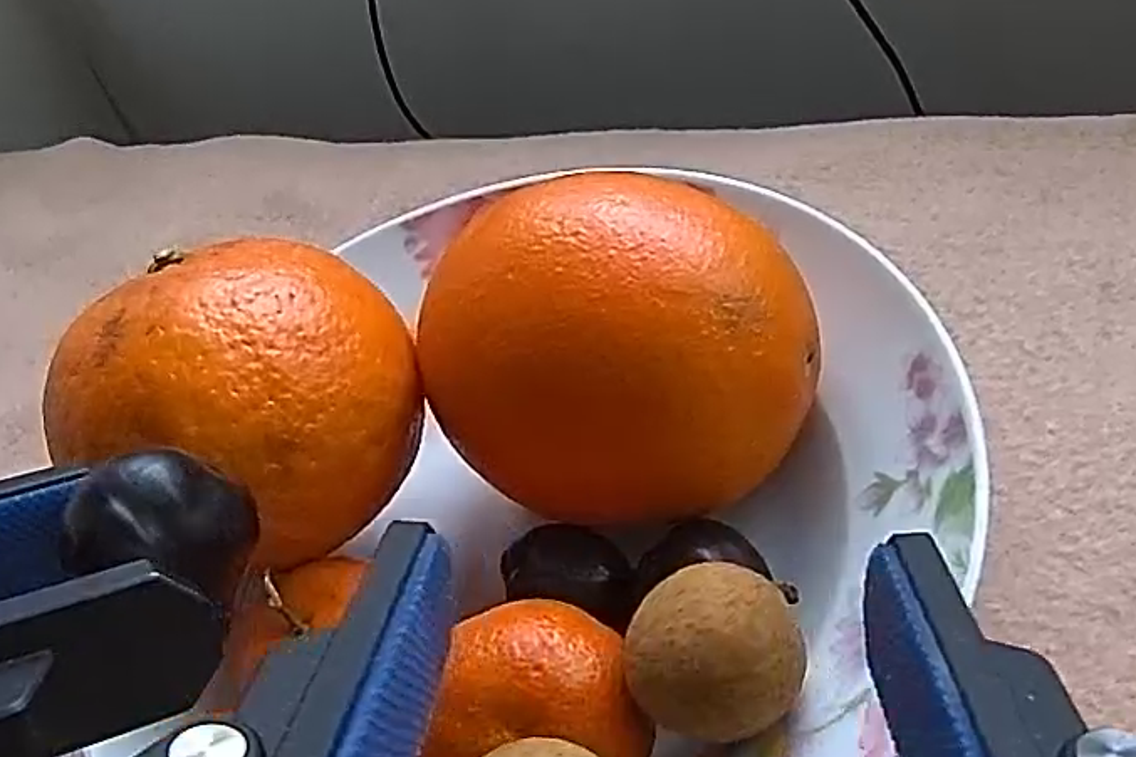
farther from viewpoint the small round brown fruit @ (712,643) vs the flowered plate: the flowered plate
the small round brown fruit @ (712,643) width across: 1.0 inches
the dark fruit @ (143,507) distance from lens: 4.2 inches
